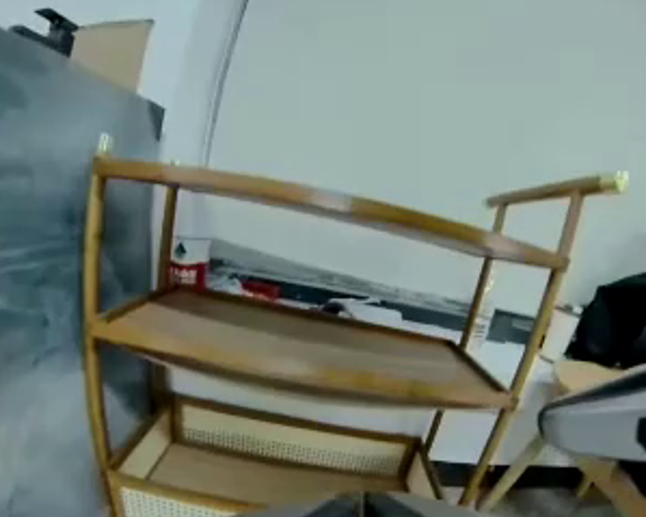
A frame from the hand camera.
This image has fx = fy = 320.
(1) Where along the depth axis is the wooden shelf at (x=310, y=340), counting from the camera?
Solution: ~0.560 m.
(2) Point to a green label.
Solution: Not in frame.
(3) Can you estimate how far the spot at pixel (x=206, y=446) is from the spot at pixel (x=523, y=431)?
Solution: ~0.834 m.
